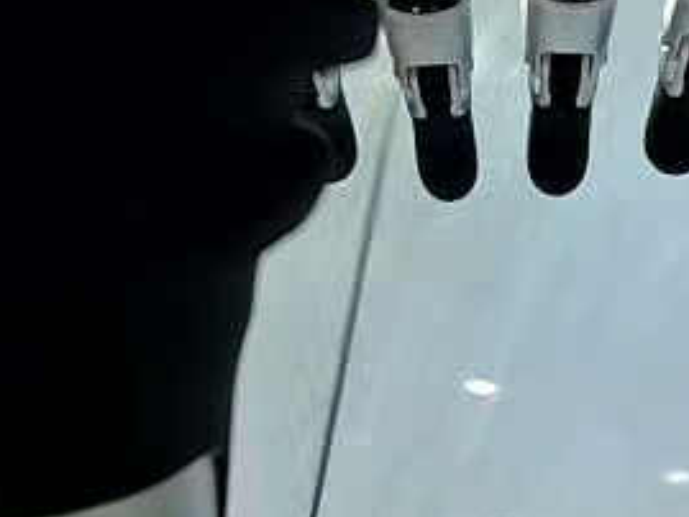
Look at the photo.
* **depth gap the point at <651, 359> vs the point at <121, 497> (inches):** 10
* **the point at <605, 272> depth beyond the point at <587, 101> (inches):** 8
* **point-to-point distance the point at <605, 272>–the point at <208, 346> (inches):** 14
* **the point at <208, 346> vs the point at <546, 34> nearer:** point at <208, 346>
